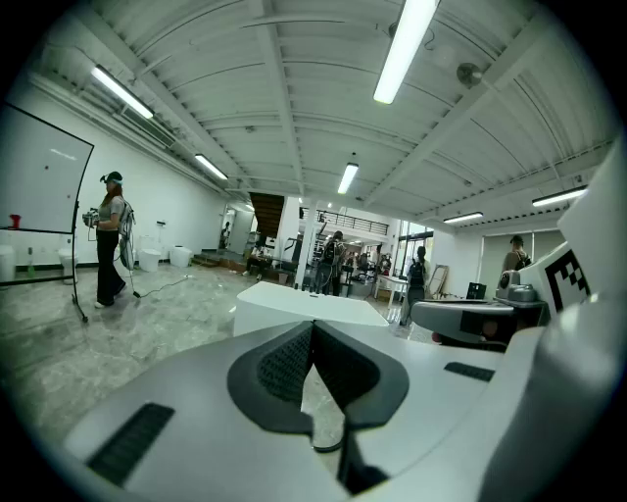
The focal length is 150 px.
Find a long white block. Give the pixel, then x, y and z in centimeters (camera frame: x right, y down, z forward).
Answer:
[294, 306], at (-18.9, 56.8, 138.6)

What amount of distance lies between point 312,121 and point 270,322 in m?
2.62

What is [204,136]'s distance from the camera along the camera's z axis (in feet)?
6.40

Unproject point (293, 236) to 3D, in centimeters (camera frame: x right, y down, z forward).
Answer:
(-73.0, -42.0, 527.6)

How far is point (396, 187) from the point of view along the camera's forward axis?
3182 millimetres

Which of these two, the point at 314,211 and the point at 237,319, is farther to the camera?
the point at 314,211

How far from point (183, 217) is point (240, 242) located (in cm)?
218.8

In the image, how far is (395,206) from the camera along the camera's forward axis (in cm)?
427.8

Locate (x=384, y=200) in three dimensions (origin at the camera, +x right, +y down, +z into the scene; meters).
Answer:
(2.108, -1.429, 4.056)

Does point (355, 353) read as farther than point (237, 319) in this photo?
No

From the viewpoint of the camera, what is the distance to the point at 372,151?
2189 mm

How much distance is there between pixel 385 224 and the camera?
16.789 ft

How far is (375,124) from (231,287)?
3.87 m

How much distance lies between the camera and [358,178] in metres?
3.23

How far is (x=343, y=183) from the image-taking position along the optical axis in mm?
2951

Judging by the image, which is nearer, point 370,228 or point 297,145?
point 297,145

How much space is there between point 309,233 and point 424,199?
11.125 ft

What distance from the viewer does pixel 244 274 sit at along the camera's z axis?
409.2 centimetres
